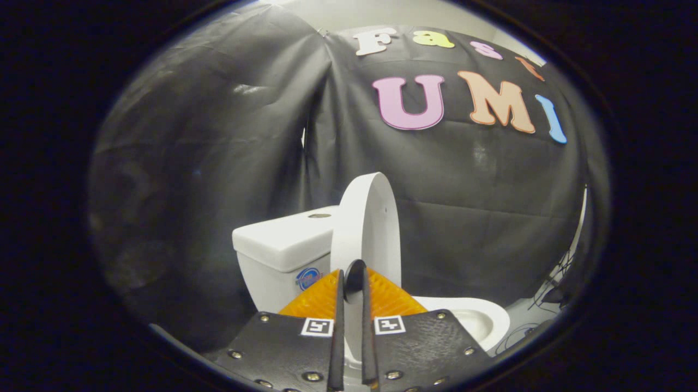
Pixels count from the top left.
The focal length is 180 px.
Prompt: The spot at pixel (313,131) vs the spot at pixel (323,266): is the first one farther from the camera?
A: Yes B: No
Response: A

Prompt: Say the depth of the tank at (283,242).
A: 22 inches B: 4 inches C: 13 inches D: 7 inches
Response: D

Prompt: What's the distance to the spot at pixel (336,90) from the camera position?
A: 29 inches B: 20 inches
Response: A

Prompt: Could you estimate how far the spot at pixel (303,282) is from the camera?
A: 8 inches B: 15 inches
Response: A

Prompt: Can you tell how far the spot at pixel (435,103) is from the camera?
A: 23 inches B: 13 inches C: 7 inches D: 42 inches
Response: A

